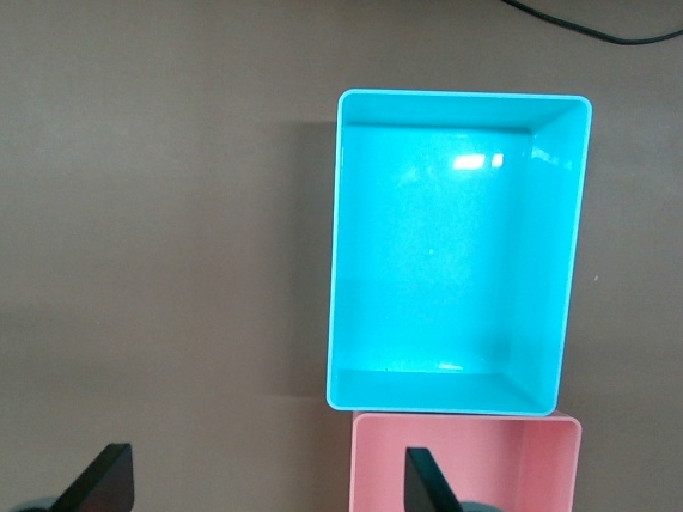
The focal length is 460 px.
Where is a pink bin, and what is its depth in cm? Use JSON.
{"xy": [508, 463], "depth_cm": 59.5}
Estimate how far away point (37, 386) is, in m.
0.596
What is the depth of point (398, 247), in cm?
56.1
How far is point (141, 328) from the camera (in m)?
0.582
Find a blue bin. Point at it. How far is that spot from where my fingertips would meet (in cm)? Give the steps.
Where the fingertips would meet: at (272, 457), depth ≈ 16.4 cm
Blue bin: at (458, 184), depth ≈ 54.9 cm
Forward = object depth - fingertip depth = 54.9 - 16.4 = 38.5 cm
Right of the fingertips ≈ 19.5 cm
Down from the fingertips ≈ -18.4 cm
Distance = √(forward² + right² + down²) = √(38.5² + 19.5² + (-18.4)²) = 46.9 cm
